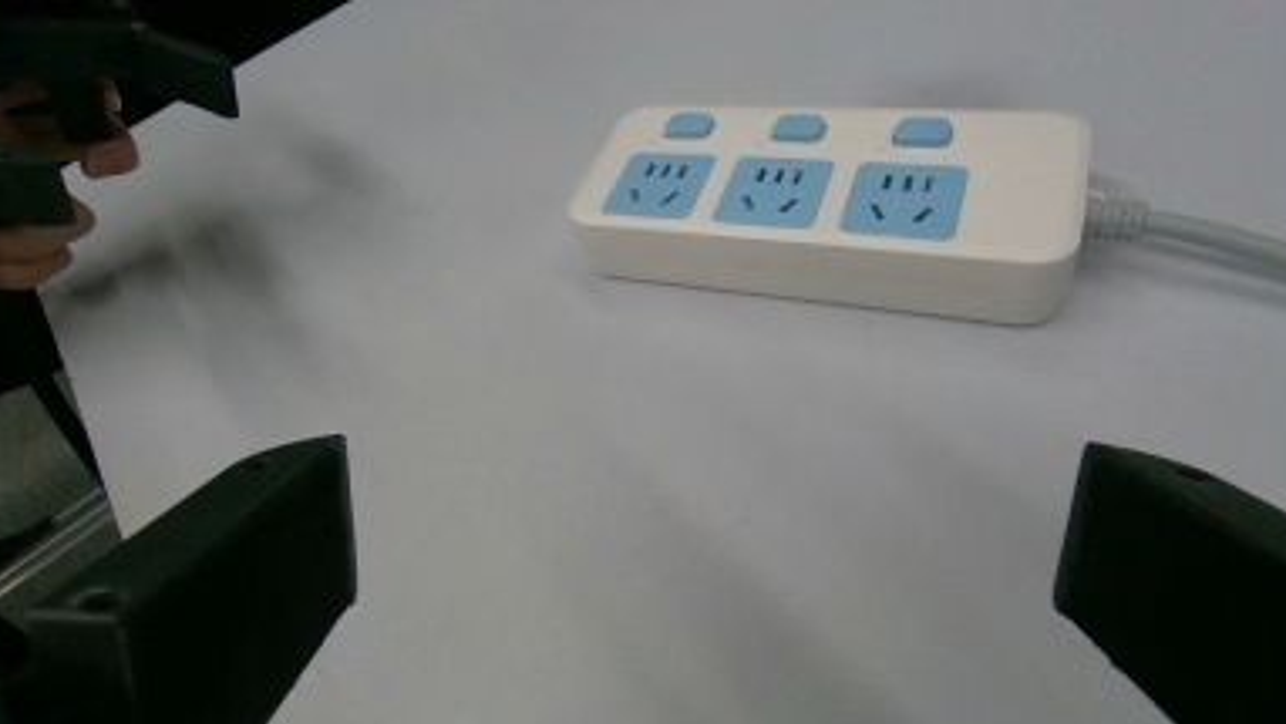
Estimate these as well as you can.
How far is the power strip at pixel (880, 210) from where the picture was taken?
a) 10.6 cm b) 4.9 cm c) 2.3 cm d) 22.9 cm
d

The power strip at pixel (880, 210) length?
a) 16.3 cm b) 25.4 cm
a

